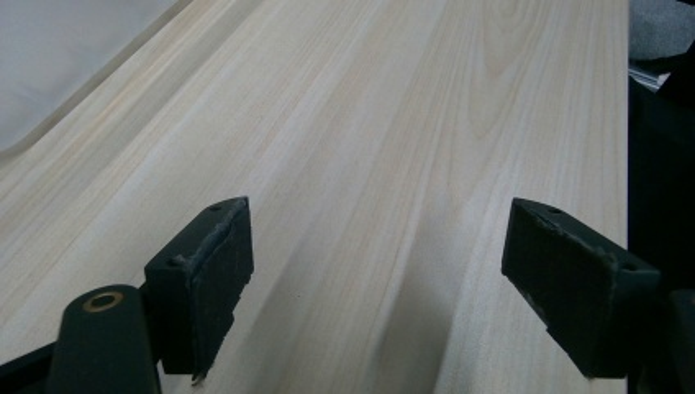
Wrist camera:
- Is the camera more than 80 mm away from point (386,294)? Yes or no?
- yes
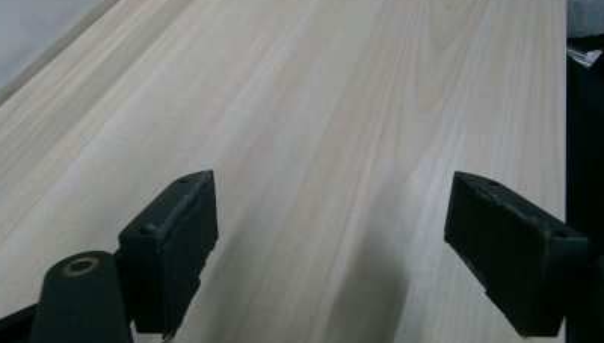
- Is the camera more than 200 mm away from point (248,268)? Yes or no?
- no
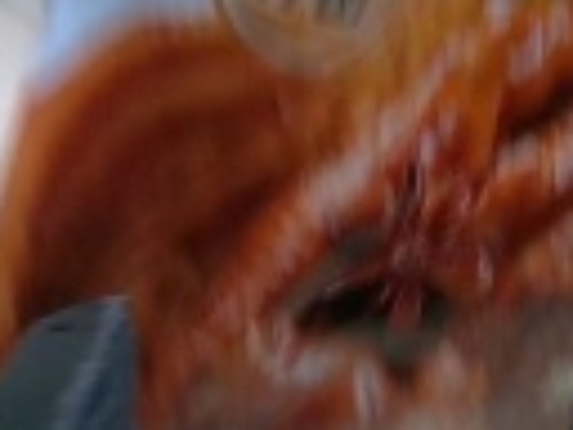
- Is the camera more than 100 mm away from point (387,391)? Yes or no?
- yes
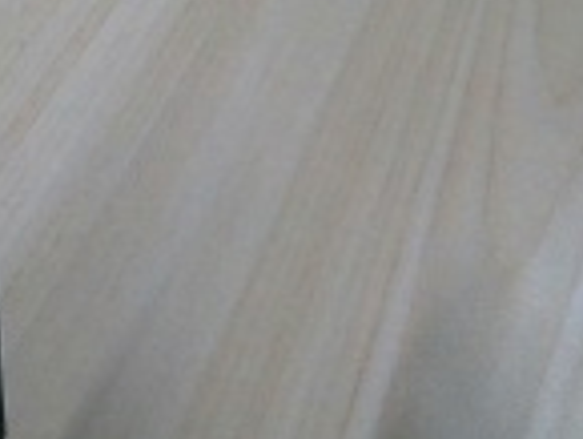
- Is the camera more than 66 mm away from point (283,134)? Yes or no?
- yes
